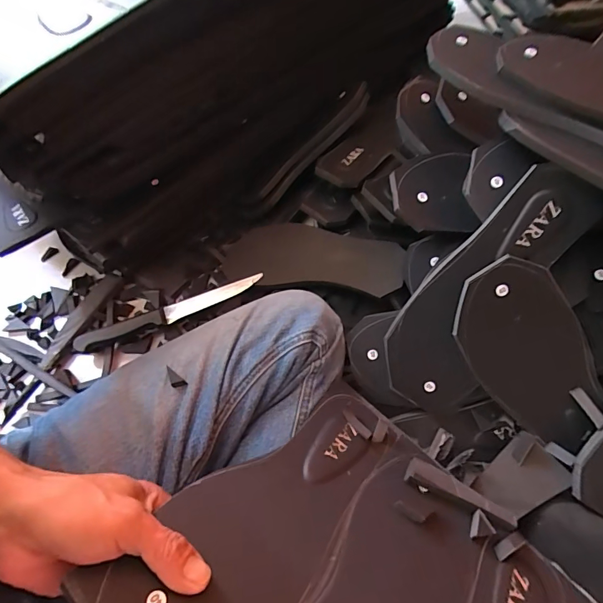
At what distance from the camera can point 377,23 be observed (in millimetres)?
664

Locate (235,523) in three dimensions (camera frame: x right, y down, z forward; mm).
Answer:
(-44, 150, 270)

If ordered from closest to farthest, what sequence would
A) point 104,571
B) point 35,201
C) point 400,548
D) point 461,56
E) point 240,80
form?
point 104,571, point 400,548, point 461,56, point 35,201, point 240,80

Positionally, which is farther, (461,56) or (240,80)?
(240,80)

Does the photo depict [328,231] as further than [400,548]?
Yes

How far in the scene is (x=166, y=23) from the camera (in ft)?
1.372

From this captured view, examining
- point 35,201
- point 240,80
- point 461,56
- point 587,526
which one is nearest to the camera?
point 587,526

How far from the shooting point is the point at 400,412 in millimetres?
426

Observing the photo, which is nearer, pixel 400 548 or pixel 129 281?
pixel 400 548

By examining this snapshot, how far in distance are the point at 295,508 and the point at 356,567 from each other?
0.056 meters

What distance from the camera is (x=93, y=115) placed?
445mm

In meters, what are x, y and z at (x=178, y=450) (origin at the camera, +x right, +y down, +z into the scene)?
(-0.107, 0.130, 0.348)

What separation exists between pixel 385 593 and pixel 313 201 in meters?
0.453

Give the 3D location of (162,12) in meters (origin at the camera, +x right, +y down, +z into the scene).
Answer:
(-0.140, -0.290, 0.402)

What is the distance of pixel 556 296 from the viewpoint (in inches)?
14.22

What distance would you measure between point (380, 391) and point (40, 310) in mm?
499

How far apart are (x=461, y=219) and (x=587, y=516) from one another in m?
0.302

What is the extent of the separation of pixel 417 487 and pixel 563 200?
27.9cm

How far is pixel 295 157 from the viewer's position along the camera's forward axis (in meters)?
0.595

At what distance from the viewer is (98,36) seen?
14.27 inches

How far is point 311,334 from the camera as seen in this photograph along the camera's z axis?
0.387 meters

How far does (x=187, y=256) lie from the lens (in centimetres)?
60.5

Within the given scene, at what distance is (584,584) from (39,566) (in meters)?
0.408
